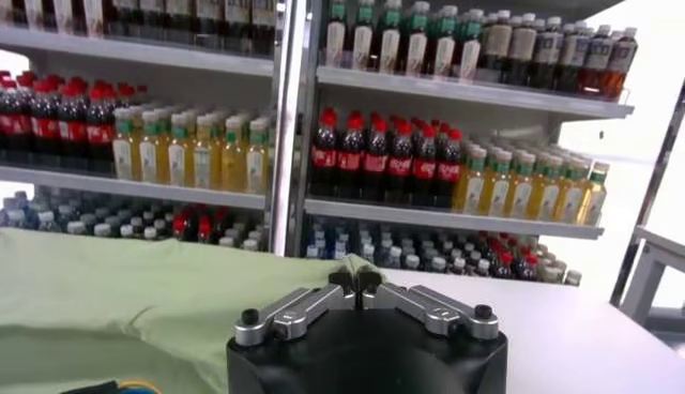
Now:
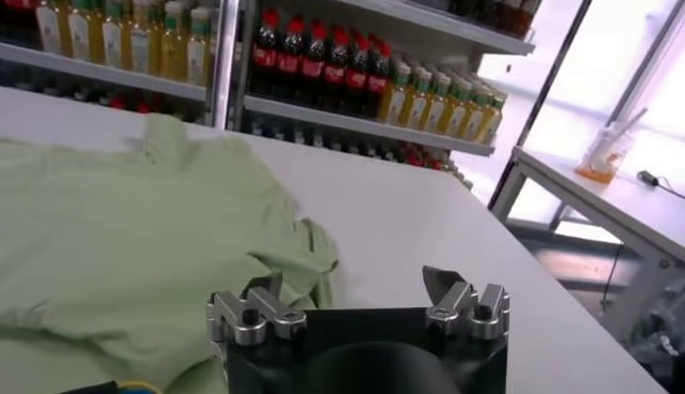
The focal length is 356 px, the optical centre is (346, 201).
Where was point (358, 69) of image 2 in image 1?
[425, 158]
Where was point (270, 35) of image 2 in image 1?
[329, 135]
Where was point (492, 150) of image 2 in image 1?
[601, 231]
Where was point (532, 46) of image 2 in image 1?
[630, 107]
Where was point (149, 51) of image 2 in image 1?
[210, 167]
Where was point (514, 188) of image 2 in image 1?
[650, 281]
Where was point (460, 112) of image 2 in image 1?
[553, 192]
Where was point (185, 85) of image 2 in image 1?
[245, 195]
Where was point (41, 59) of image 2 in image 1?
[114, 186]
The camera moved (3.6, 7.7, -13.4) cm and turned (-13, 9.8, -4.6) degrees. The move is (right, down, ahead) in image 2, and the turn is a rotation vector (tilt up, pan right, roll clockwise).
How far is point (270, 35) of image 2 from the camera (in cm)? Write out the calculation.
In image 1: (329, 135)
Lens distortion: small
With the camera's turn undone = (329, 135) rotated by (13, -9.8, 4.6) degrees = (272, 40)
Parallax in y = 40 - 35 = 5 px, too small to triangulate
Depth by eye ≈ 102.5 cm
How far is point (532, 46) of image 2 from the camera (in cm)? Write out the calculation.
In image 1: (630, 107)
Lens distortion: small
With the camera's turn undone = (630, 107) rotated by (13, -9.8, 4.6) degrees = (568, 51)
Parallax in x = 568 - 532 = 36 px
Pixels from centre = 568 - 346 = 222 px
Depth = (focal length × move right - pixels from centre × move ahead) / parallax = (356 × 3.6 - 222 × (-13.4)) / 36 = (1281.6 - (-2974.8)) / 36 = 4256.4 / 36 = 118.2 cm
